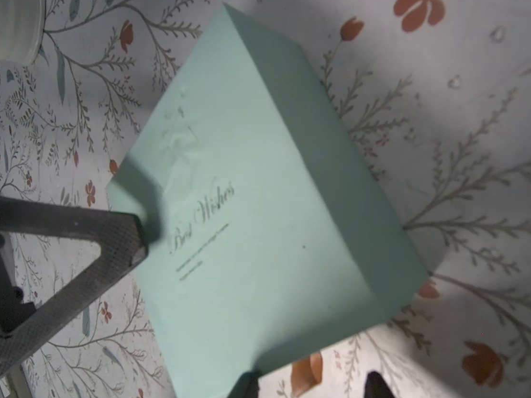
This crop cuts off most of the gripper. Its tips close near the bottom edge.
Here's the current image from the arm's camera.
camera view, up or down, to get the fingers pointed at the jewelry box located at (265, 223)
Up, toward the jewelry box located at (265, 223).
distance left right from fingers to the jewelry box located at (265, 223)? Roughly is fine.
It's 13 millimeters to the left.
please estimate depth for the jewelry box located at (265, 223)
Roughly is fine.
It's 84 millimeters away.
